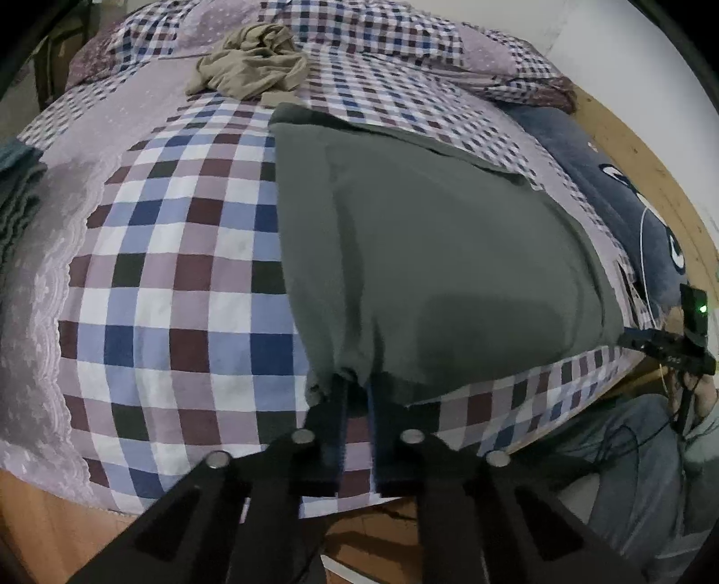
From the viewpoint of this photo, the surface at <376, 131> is 26.1 cm away.
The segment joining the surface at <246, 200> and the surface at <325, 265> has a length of 9.6 cm.
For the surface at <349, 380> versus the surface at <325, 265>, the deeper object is the surface at <325, 265>.
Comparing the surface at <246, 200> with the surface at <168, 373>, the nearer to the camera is the surface at <168, 373>.
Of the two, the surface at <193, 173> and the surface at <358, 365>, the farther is the surface at <193, 173>.
